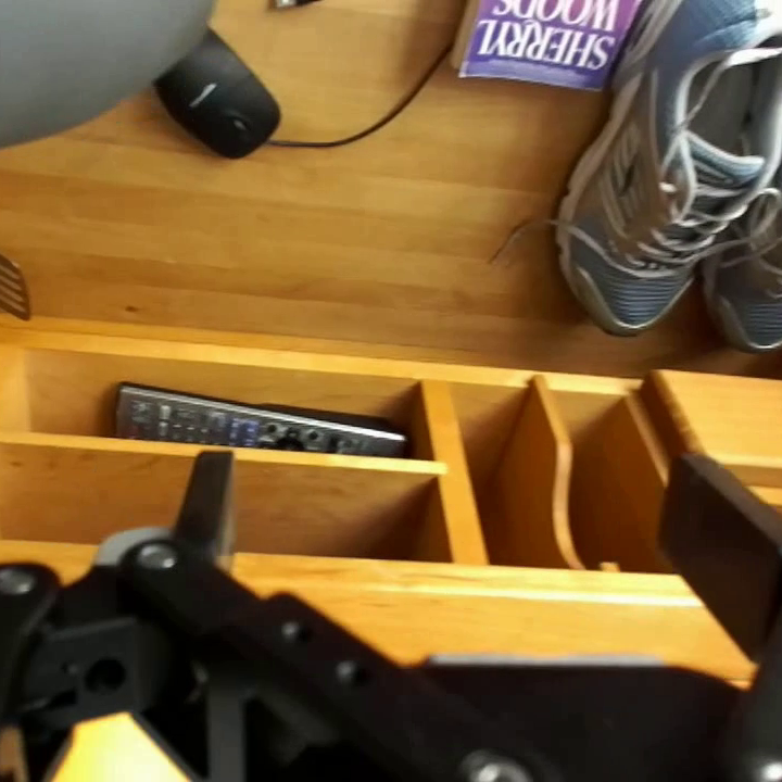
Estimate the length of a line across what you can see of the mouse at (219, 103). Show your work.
Physical size ≈ 5.7 cm
Endpoints: (190, 132), (251, 72)
Size in the image = √((251 - 190)² + (132 - 72)²) = 86 px
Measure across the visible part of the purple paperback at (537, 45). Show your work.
Physical size ≈ 10.7 cm
Endpoints: (459, 45), (622, 45)
Size in the image = 622 - 459 = 163 px
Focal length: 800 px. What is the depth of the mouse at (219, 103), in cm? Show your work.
Depth = focal length · physical size / size in the image = 800 · 5.7 / 86 = 53.0 cm
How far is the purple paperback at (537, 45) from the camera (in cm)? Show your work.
Depth = focal length · physical size / size in the image = 800 · 10.7 / 163 = 52.5 cm
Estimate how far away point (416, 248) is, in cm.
64.4
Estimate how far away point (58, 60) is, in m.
0.181
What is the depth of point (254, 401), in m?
0.528
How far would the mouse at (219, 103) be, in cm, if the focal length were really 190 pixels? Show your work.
Depth = focal length · physical size / size in the image = 190 · 5.7 / 86 = 12.6 cm
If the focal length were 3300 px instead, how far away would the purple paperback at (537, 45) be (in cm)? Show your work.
Depth = focal length · physical size / size in the image = 3300 · 10.7 / 163 = 216.6 cm
